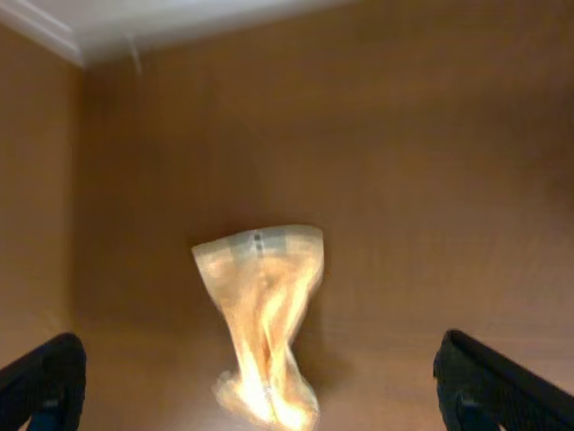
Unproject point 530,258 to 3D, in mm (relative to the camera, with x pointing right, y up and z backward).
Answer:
(240, -42, -387)

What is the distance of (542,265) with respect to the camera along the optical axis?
0.383 metres

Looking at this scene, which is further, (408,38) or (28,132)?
(28,132)

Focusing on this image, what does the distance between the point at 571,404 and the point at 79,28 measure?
2.060 ft

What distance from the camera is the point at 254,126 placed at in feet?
1.656

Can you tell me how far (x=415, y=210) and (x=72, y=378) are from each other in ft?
1.308

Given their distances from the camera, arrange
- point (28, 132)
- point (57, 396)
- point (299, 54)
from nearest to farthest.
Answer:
point (57, 396) < point (299, 54) < point (28, 132)

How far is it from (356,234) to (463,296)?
4.99 inches

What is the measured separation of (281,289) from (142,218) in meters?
0.243

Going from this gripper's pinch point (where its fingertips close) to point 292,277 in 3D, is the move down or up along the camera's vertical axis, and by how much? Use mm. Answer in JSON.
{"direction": "down", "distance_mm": 35}

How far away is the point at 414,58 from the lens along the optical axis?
1.458ft

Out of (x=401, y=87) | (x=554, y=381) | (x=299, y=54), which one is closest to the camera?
(x=554, y=381)

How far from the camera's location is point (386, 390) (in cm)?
41.8

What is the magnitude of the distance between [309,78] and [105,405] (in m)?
0.526

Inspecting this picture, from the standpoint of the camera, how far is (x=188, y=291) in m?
0.512

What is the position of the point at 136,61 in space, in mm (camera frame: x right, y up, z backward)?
(-229, 234, -583)

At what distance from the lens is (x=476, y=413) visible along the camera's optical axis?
0.083 m

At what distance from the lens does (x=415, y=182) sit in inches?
16.95

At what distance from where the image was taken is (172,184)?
1.763ft

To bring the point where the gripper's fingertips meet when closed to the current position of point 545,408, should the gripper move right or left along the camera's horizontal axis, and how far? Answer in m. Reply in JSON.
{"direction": "right", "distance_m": 0.046}

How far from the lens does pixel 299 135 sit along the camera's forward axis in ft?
1.581

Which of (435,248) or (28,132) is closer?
(435,248)

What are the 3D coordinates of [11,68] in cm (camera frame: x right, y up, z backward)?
(-37.5, 20.0, -51.2)

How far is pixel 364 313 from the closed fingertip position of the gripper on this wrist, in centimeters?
35.9

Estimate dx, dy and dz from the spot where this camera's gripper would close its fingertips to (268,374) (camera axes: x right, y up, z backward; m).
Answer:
(-0.016, -0.138, -0.325)

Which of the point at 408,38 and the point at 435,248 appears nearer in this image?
the point at 435,248

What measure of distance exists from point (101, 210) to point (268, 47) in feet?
1.115
